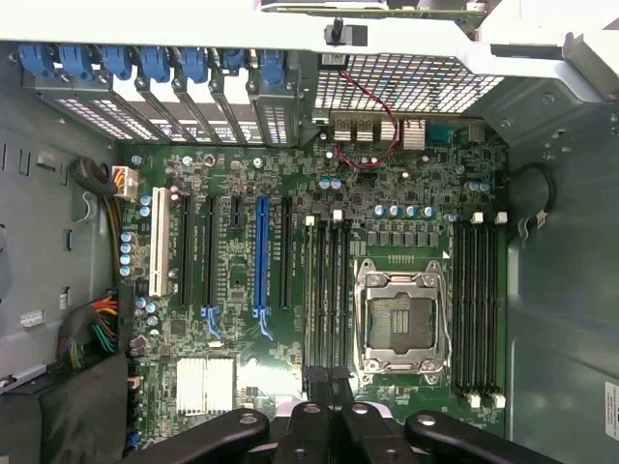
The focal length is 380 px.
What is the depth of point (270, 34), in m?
0.169
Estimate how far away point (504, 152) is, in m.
0.326
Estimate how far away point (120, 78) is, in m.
0.204
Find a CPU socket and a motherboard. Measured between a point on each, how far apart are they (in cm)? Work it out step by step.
CPU socket: pixel (400, 319), depth: about 31.5 cm
Motherboard: pixel (274, 263), depth: about 31.6 cm
Offset in the image plane: about 11.5 cm
Depth offset = 31.6 - 31.5 = 0.1 cm
Distance = sqrt(offset in the image plane^2 + depth offset^2) = sqrt(11.5^2 + 0.1^2) = 11.5 cm
